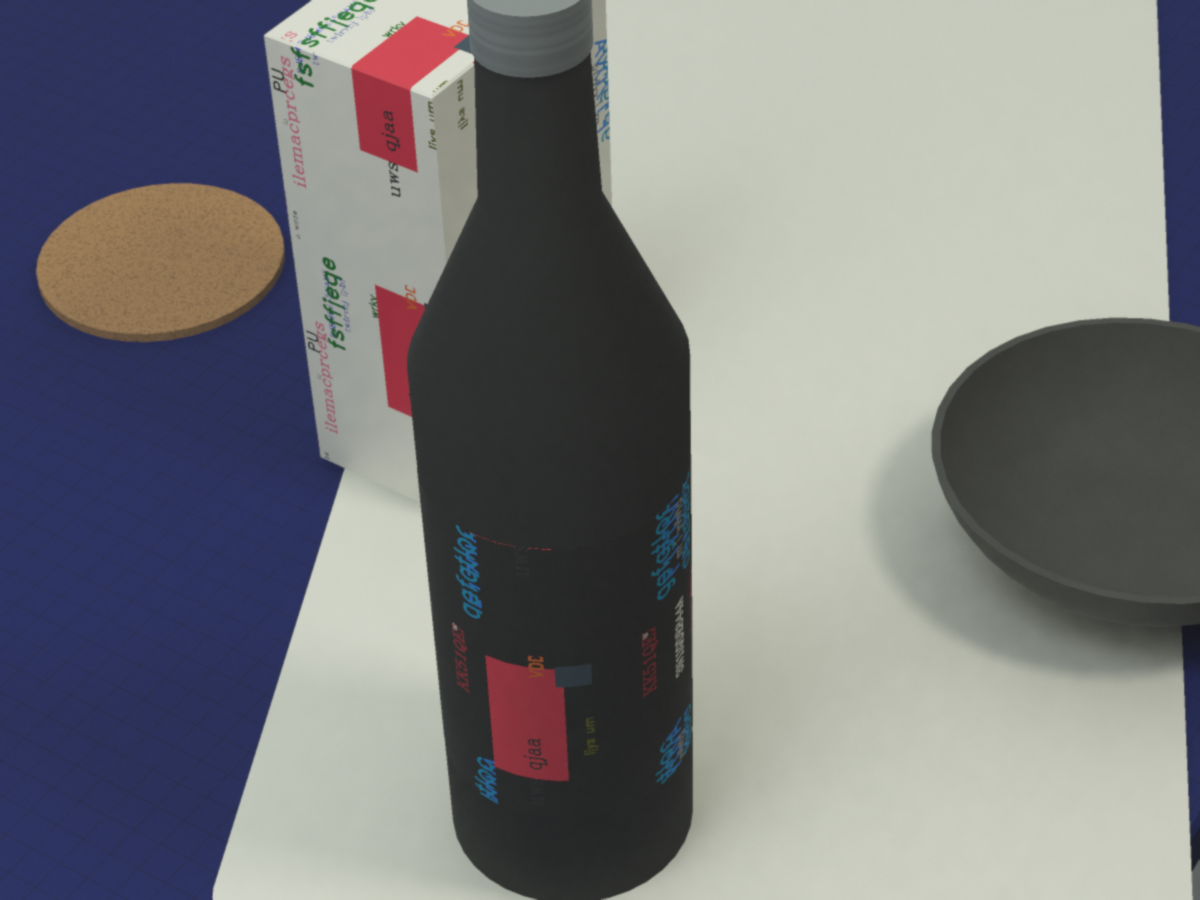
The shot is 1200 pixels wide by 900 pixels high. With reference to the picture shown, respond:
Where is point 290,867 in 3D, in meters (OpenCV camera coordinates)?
(-0.096, 0.129, 0.803)

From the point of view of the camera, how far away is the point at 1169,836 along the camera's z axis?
802 mm

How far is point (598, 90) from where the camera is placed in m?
0.879

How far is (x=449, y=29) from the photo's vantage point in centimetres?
82.2

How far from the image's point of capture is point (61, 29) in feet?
3.835

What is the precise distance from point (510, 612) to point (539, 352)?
0.086 meters

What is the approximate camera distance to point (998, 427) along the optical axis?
91.6cm

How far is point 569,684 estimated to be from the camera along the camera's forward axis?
0.725 meters

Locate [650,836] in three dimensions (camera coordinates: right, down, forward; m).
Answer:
(0.015, 0.117, 0.782)

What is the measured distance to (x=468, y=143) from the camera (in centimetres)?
82.2

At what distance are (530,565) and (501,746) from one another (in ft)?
0.255

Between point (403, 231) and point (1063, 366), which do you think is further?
point (1063, 366)

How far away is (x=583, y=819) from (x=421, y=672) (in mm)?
119

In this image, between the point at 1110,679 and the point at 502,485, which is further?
the point at 1110,679

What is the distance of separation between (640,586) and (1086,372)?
0.922 feet

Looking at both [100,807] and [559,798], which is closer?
[559,798]

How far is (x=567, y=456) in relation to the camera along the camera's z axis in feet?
2.191
